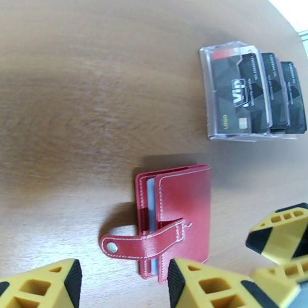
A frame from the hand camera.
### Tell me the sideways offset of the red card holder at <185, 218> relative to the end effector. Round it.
right: 5 cm

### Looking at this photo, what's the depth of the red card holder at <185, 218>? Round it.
18 cm

